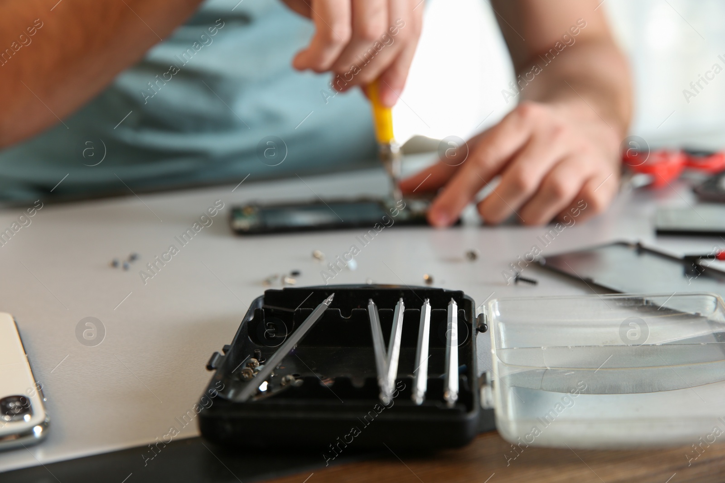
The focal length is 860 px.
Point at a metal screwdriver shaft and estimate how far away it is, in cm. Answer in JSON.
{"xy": [283, 351], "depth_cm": 35.7}
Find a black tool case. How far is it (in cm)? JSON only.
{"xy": [344, 374], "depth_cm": 36.5}
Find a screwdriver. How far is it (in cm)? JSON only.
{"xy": [386, 139], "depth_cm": 56.0}
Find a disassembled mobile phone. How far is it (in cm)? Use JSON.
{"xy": [327, 214], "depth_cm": 54.8}
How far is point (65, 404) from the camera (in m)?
0.364
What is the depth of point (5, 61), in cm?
57.3
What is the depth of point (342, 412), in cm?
32.5
